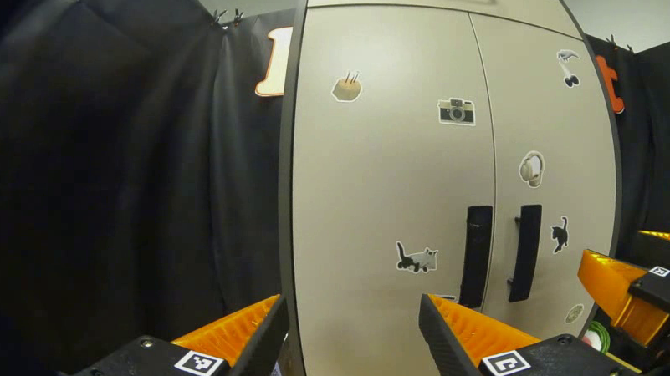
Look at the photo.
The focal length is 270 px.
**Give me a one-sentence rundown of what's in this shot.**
A pale two-door cabinet with black handles and assorted stickers stands between black curtains, with orange and black gripper fingers along the bottom and right edges.

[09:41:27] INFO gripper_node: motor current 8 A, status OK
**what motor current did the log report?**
8 A

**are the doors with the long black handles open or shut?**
Shut

**how far away is the cat at 416,258 from the spot at pixel 211,208**
Approximately 27.2 inches

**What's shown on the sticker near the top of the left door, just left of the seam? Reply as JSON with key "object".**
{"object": "camera"}

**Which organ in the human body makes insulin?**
The pancreas

